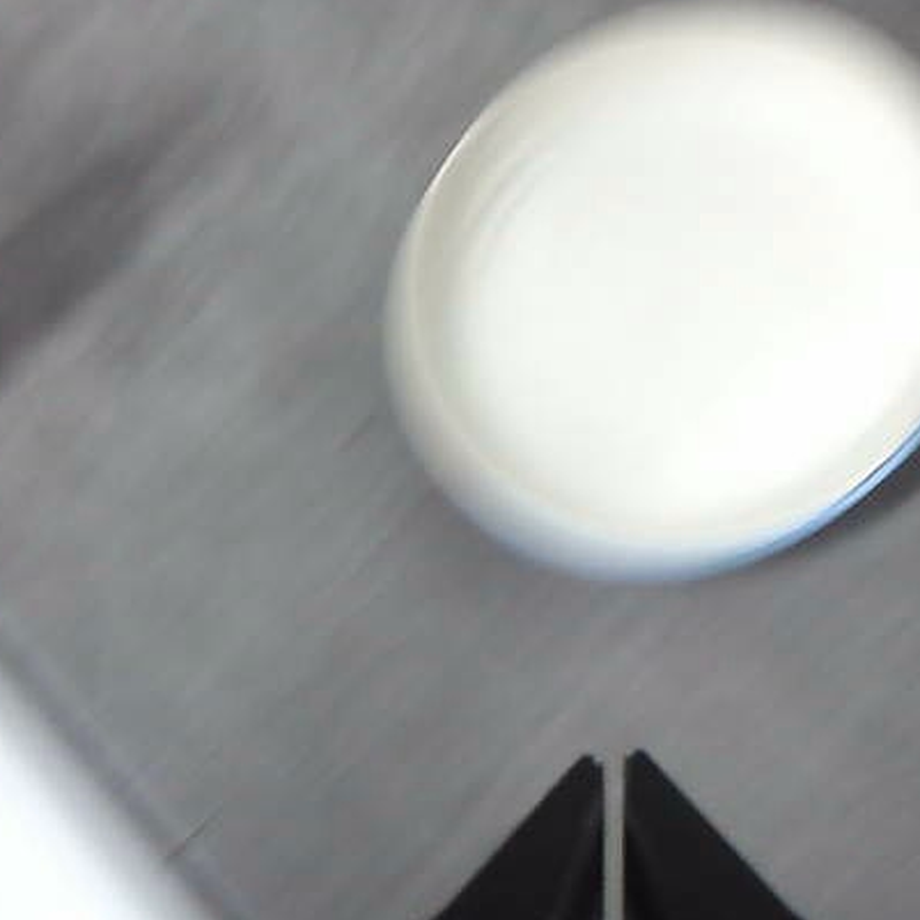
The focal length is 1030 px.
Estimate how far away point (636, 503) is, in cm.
35.9
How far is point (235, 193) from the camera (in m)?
0.47
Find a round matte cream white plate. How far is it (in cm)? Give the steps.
Location: (694, 281)
Edge pixels: (467, 511), (915, 63)
Span in the image = √((915 − 467)² + (511 − 63)²) = 634 px
Actual span ≈ 24.9 cm
Depth = focal length × actual span ÷ span in the image = 1030 × 24.9 ÷ 634 = 40.5 cm
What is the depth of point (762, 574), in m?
0.35
